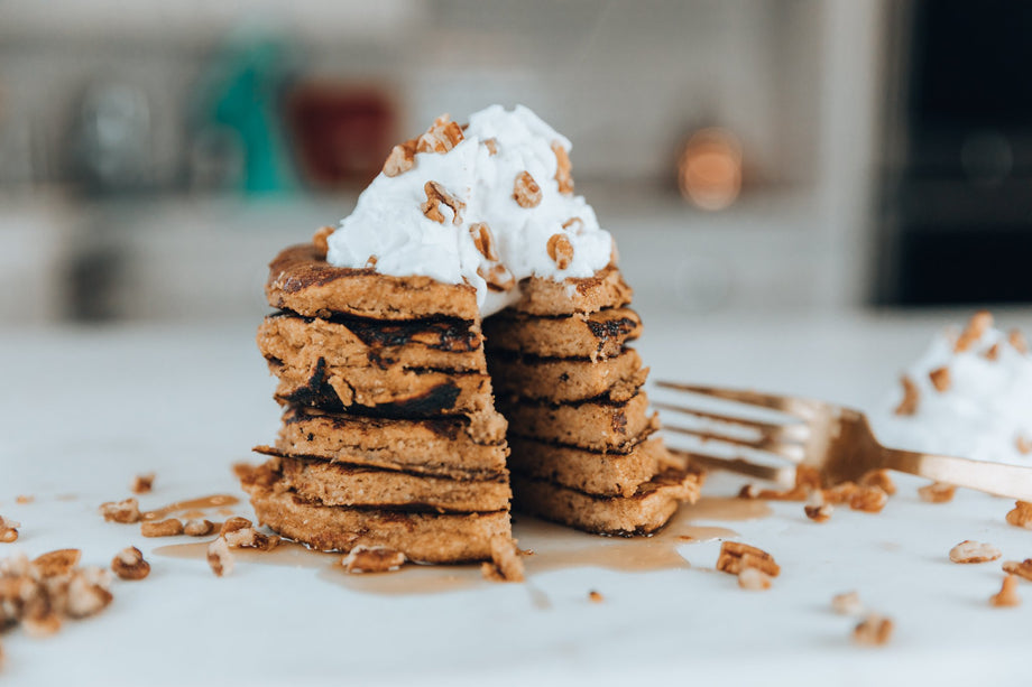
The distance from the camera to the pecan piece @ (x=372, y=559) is 341 millimeters.
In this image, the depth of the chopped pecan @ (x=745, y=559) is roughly 338 millimeters.
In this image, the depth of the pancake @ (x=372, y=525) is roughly 358 millimeters.
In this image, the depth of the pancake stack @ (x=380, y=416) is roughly 358 millimeters.
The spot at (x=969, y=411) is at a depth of 425 millimeters.
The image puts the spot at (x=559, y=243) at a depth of 378 millimeters.
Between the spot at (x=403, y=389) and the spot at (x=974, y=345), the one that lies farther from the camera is the spot at (x=974, y=345).
